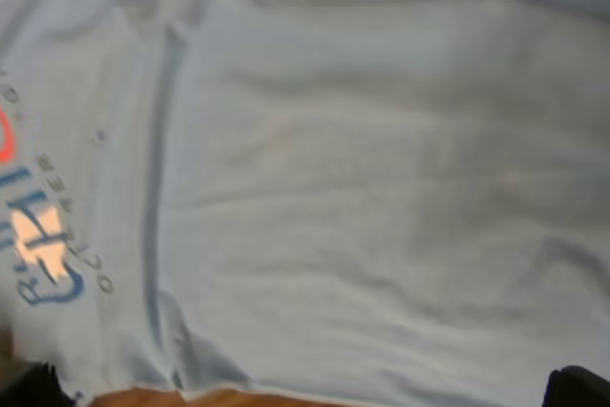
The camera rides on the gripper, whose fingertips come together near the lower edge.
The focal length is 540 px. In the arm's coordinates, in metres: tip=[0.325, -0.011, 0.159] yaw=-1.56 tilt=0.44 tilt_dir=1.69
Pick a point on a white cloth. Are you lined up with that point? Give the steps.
White cloth: at (392, 179)
Where the gripper would land: (472, 114)
Offset right in the image: about -0.033 m
Offset up in the image: about -0.039 m
Image right, in the arm's axes = (cos(yaw), sin(yaw)) = (cos(-1.56), sin(-1.56)) = (0.011, -1.000)
Image up, in the arm's axes = (-sin(yaw), cos(yaw)) = (1.000, 0.011)
Move = offset right * image right + offset up * image up = -0.033 * (0.011, -1.000) + (-0.039) * (1.000, 0.011) = (-0.039, 0.033) m
Target = tip + move = (0.325, -0.011) + (-0.039, 0.033) = (0.286, 0.022) m
Length of the move = sqrt((-0.039)^2 + 0.033^2) = 0.051 m
Lined up (within 0.02 m)? 0.051 >= 0.02, so no
